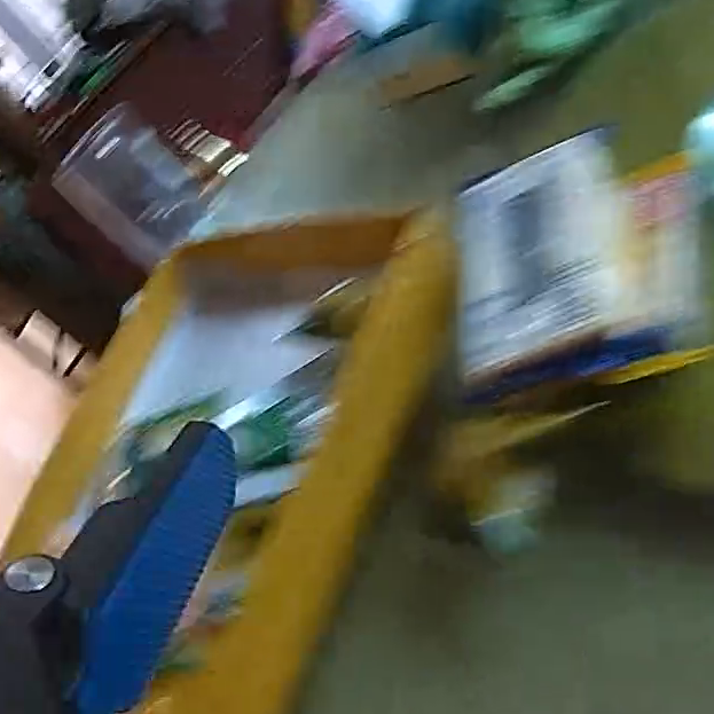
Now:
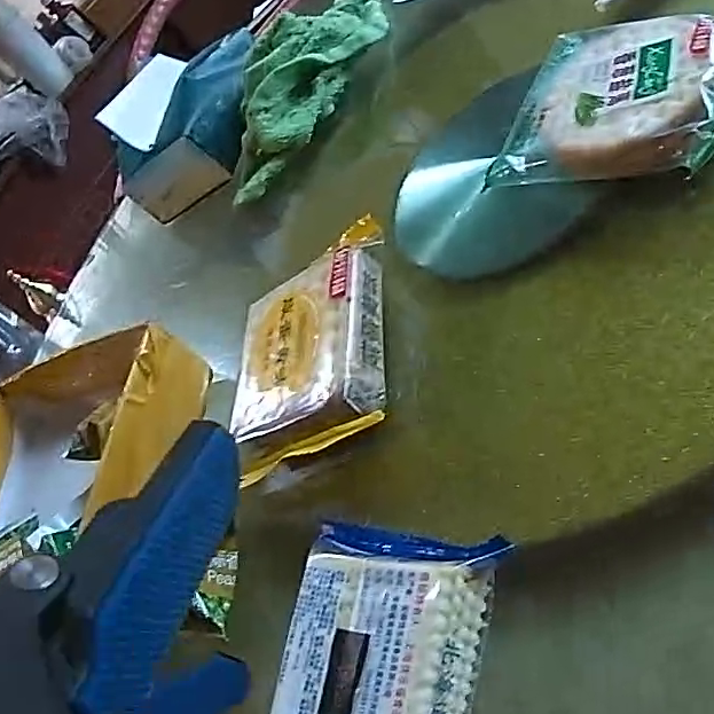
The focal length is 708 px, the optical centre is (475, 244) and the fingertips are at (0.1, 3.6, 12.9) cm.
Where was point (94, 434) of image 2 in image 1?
[332, 312]
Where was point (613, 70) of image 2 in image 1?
out of view
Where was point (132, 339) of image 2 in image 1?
[390, 222]
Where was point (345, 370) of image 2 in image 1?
[670, 302]
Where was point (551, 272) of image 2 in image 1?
out of view
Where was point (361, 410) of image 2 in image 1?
[695, 343]
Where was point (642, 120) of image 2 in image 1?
out of view
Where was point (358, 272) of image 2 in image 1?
[681, 206]
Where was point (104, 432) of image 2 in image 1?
[354, 310]
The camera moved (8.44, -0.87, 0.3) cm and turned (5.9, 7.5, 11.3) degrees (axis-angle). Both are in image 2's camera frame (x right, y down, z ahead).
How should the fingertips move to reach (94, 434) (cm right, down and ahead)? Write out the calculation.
Same point in image 1: (332, 312)
Lens distortion: too large to triangulate
Estimated depth ≈ 28.9 cm
Right of the camera ≈ -17.9 cm
Down from the camera ≈ 9.0 cm
From the fingertips = (right, down, depth) − fingertips = (-17.9, 9.0, 28.9) − (0.1, 3.6, 12.9) = (-18.0, 5.4, 16.0) cm
Between the fingers? no
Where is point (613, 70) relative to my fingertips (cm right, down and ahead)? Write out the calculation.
Same point in image 1: out of view, so can't triangulate
Estimated depth ≈ 25.9 cm
Right of the camera ≈ 5.2 cm
Down from the camera ≈ -6.6 cm
From the fingertips = (right, down, depth) − fingertips = (5.2, -6.6, 25.9) − (0.1, 3.6, 12.9) = (5.1, -10.2, 13.0) cm
Between the fingers? no
